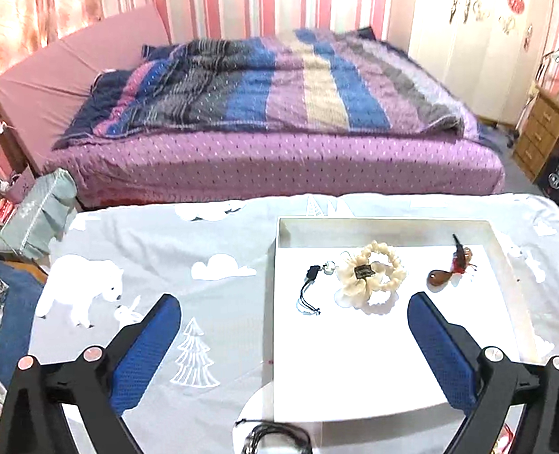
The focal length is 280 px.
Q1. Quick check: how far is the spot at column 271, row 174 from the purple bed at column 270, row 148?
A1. ~0.101 m.

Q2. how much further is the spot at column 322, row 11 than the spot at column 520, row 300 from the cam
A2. ~1.763 m.

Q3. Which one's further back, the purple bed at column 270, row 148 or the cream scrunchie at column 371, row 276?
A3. The purple bed.

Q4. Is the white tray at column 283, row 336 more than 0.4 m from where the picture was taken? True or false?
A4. False.

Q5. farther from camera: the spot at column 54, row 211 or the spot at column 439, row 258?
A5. The spot at column 54, row 211.

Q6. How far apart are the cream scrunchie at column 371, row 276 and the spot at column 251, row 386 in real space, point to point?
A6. ~0.184 m.

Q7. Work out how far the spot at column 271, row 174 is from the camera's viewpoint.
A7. ~1.027 m.

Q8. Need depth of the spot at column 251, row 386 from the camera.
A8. ~0.251 m.

